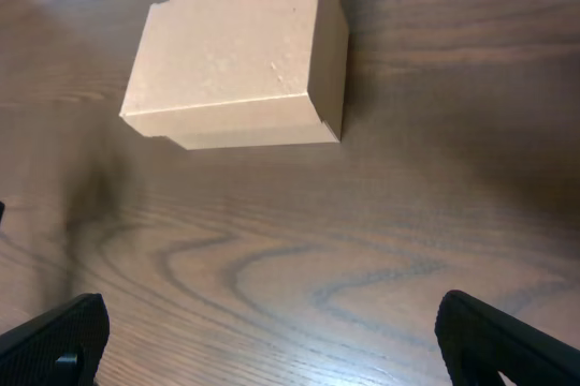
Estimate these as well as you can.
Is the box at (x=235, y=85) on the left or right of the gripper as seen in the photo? Left
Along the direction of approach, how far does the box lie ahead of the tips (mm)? Around 223 mm
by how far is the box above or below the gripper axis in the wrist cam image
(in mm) Up 32 mm
